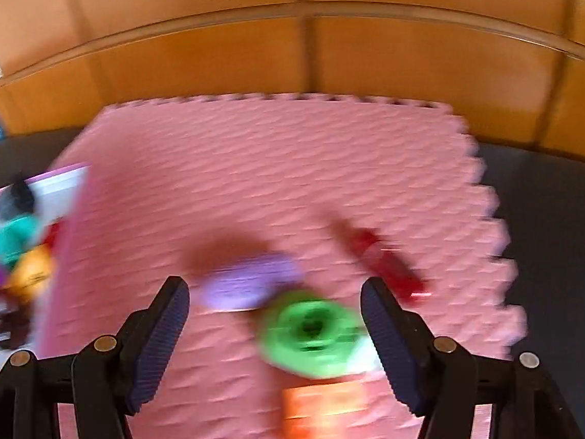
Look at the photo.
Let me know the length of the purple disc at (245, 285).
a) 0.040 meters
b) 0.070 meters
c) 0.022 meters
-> b) 0.070 meters
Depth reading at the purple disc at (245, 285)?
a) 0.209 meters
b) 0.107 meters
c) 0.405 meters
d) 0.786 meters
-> a) 0.209 meters
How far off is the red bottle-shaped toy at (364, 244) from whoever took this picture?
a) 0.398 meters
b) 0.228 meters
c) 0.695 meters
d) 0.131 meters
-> b) 0.228 meters
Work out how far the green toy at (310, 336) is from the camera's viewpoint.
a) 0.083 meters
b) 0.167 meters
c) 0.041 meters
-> b) 0.167 meters
